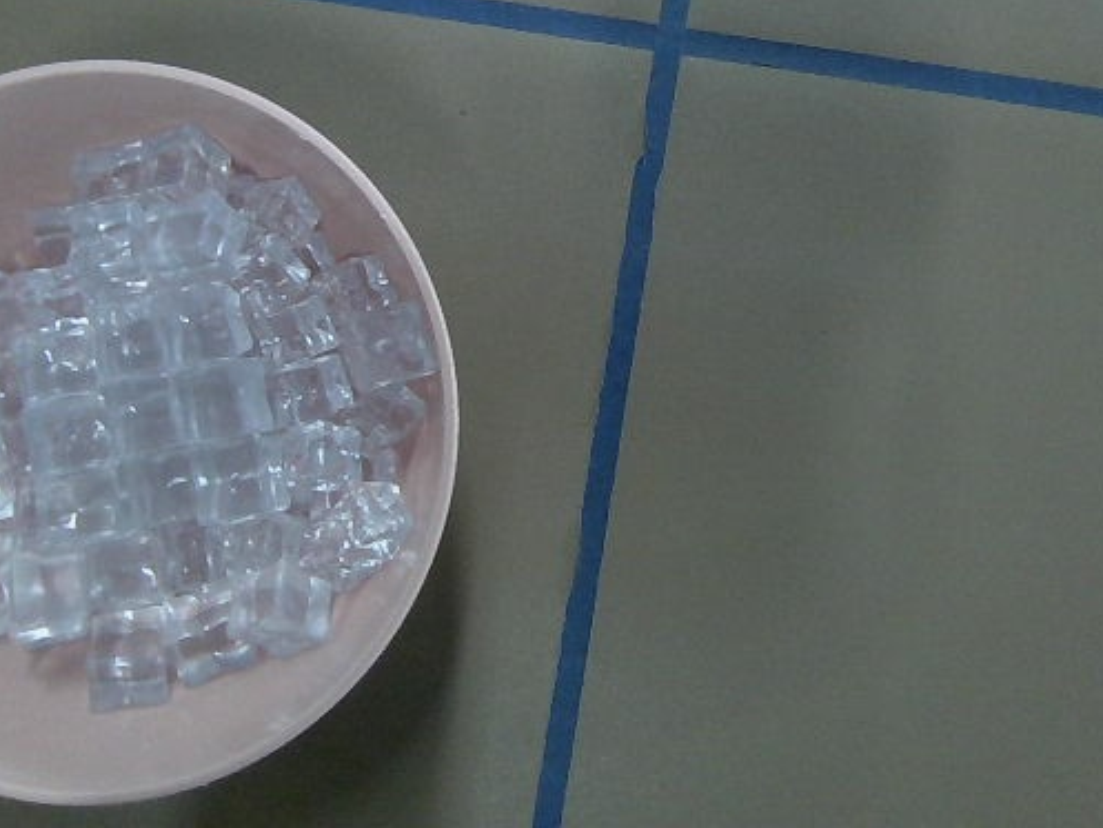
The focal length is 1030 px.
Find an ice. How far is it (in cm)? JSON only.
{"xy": [127, 662], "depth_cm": 31.7}
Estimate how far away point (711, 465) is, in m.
0.372
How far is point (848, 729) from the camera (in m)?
0.365
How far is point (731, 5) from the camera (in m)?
0.382
